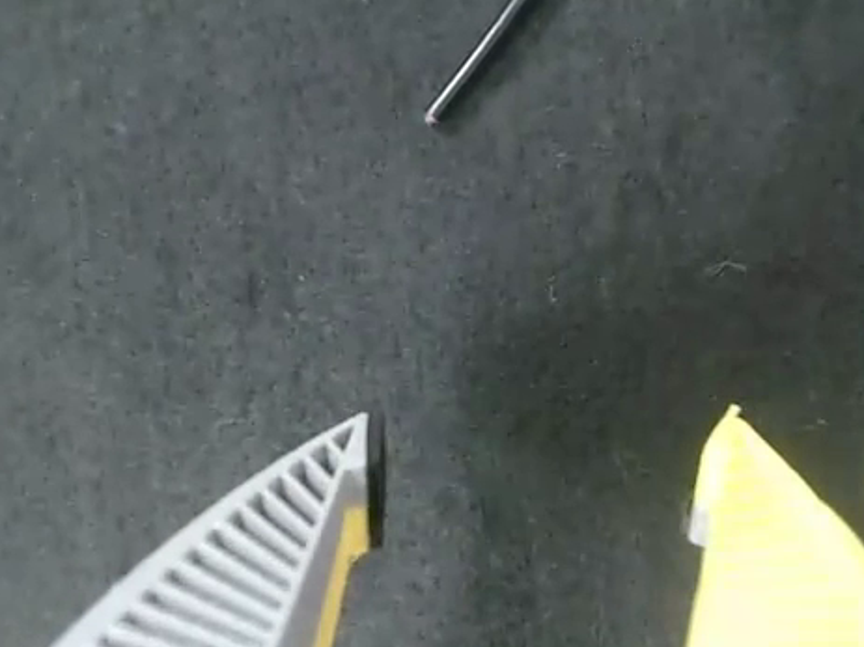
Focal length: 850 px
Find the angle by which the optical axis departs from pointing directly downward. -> 5°
